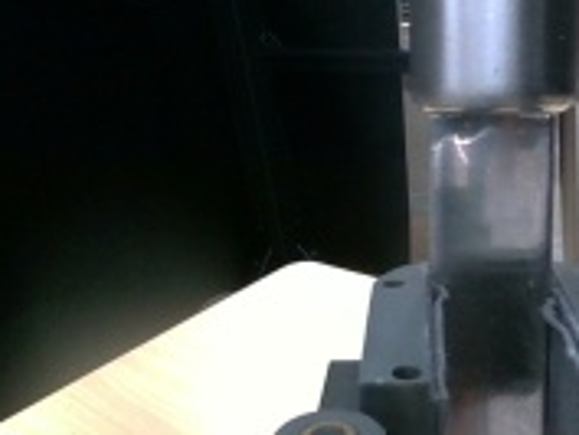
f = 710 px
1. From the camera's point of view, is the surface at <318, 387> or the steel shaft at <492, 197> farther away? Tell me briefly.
The surface at <318, 387>, I'd say.
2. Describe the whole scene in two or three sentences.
A brightly lit, pale wood-toned surface with a rounded corner stands out against a nearly black background. On the right, a shiny metal cylinder sits above a flat-sided metallic piece, which meets a dark grey part with round holes.
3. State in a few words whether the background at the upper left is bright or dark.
Very dark, nearly black.
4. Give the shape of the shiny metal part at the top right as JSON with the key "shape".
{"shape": "cylinder"}
